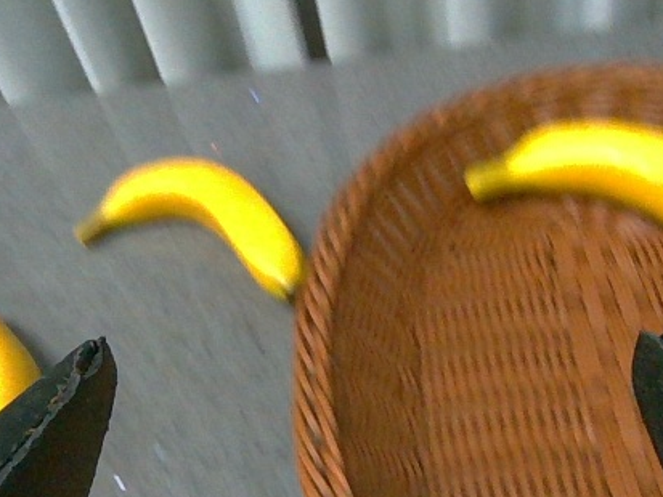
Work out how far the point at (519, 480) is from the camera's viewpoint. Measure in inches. Roughly 10 inches from the viewpoint.
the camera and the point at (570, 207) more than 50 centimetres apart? no
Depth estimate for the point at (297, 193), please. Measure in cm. The depth is 44 centimetres.
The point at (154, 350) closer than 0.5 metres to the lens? yes
